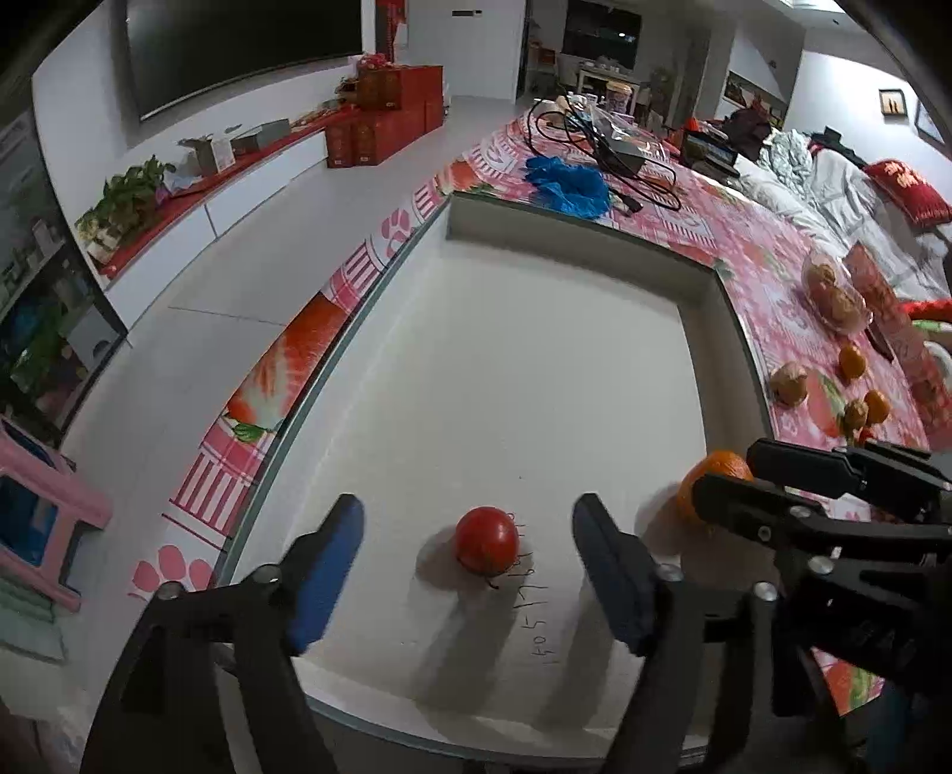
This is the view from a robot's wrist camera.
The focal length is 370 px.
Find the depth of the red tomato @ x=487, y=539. The depth is 11 cm.
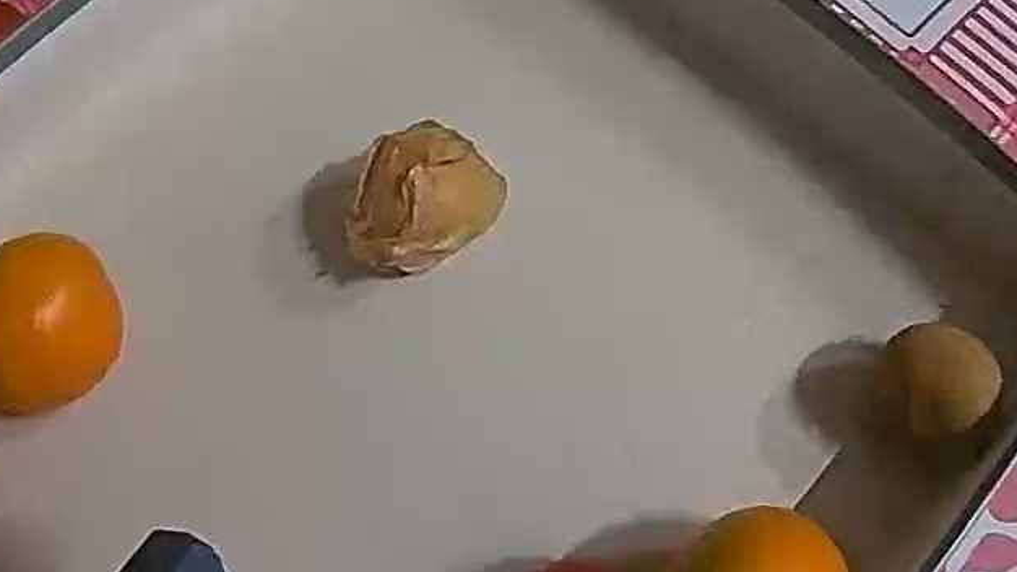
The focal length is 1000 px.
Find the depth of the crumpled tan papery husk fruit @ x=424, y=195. The depth is 19 cm.
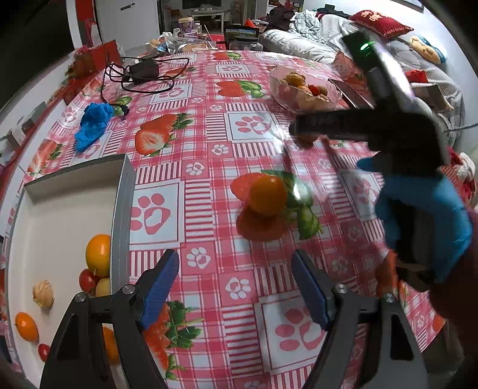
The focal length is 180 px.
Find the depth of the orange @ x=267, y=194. The depth is 14 cm.
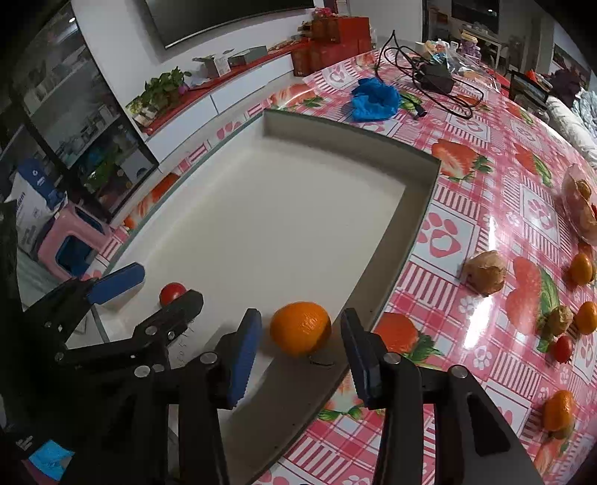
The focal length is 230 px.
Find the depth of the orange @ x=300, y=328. The depth is 12 cm.
